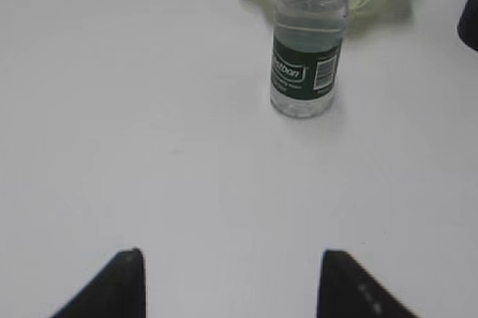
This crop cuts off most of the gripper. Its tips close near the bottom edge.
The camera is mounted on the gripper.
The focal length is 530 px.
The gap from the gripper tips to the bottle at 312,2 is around 32.3 centimeters.
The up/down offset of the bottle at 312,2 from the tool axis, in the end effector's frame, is 3.5 centimeters up.
